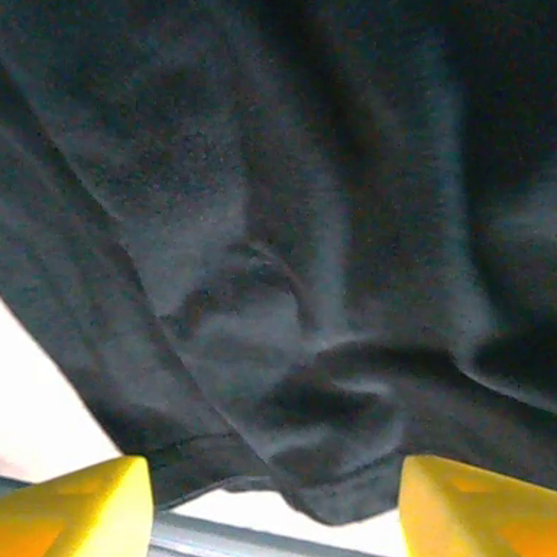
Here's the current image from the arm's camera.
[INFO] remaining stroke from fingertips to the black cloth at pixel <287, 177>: 67 mm
